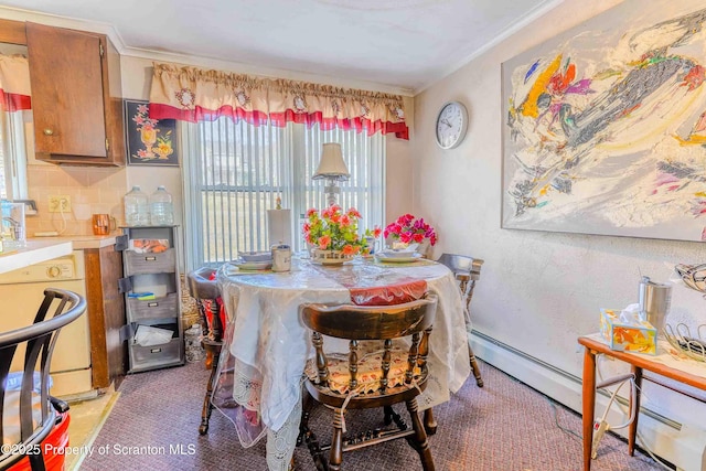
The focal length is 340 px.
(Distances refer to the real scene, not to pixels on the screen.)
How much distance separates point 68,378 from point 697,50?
361cm

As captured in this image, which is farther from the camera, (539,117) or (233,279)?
(539,117)

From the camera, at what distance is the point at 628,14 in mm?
1653

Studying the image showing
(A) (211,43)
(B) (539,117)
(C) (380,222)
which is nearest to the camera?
(B) (539,117)

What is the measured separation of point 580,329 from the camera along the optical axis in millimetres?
1966

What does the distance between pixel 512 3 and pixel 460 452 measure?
8.24 feet

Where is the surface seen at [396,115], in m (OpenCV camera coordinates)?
(0.44, -1.20, 3.42)

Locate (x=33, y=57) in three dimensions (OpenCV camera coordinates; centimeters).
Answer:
(-200, -111, 214)

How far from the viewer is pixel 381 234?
3.49m

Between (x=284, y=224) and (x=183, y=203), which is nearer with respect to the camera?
(x=284, y=224)

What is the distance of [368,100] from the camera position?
3.30 m

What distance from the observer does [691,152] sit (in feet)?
4.78

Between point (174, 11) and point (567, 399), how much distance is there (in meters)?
3.33

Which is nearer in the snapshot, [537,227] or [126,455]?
[126,455]

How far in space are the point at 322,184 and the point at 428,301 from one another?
7.11 ft

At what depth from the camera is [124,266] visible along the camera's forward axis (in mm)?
2461

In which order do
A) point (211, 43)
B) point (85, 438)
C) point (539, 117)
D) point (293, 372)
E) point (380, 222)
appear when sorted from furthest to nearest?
point (380, 222) → point (211, 43) → point (539, 117) → point (85, 438) → point (293, 372)

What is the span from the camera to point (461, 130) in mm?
2818

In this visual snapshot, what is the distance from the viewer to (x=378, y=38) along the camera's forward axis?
2.46 metres

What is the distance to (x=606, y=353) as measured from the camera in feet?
4.50

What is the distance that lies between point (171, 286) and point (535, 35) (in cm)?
316

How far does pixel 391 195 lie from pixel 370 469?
2.52 m

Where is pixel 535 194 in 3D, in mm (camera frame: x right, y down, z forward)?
(1162, -260, 2176)
